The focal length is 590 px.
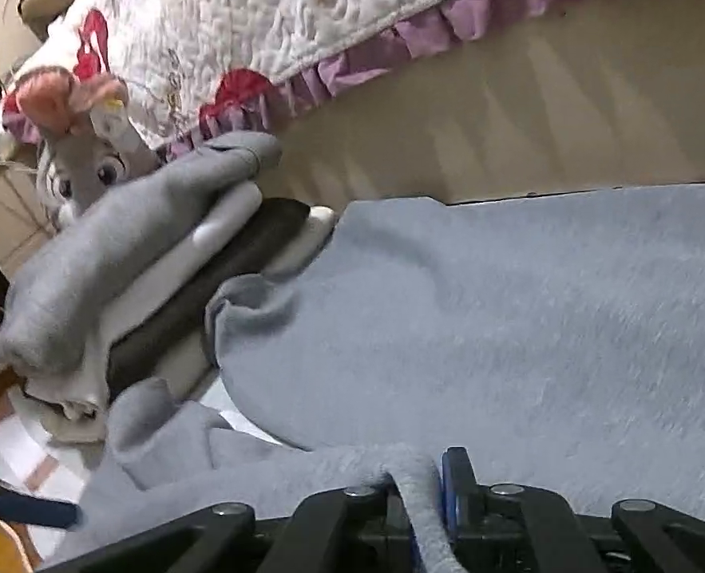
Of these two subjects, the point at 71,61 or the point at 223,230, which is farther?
the point at 71,61

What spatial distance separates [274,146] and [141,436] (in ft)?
1.250

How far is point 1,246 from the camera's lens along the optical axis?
107.3 cm

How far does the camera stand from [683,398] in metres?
0.275

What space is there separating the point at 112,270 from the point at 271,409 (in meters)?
0.213

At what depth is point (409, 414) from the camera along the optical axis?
39.9cm

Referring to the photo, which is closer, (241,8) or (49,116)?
(241,8)

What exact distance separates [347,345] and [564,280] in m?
0.195

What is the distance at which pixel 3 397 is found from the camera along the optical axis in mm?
771

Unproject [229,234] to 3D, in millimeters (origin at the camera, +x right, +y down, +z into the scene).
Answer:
(-136, -58, 645)

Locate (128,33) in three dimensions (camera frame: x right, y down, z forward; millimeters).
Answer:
(-401, -441, 917)

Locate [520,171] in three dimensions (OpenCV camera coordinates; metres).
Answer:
(0.167, -0.118, 0.574)

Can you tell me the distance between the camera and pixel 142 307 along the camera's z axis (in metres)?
0.565

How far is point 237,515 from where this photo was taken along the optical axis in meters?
0.088

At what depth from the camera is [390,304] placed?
1.748 feet

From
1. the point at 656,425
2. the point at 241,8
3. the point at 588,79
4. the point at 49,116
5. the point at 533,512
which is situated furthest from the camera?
the point at 49,116

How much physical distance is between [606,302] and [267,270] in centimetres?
41.1

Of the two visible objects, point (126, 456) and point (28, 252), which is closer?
point (126, 456)

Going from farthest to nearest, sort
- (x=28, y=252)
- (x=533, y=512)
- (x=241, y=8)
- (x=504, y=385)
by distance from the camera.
(x=28, y=252)
(x=241, y=8)
(x=504, y=385)
(x=533, y=512)

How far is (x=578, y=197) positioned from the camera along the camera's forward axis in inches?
18.83

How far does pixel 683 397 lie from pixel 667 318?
0.058 m

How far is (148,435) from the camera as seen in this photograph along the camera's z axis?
45.3cm

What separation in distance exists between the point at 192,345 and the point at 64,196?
0.515 metres
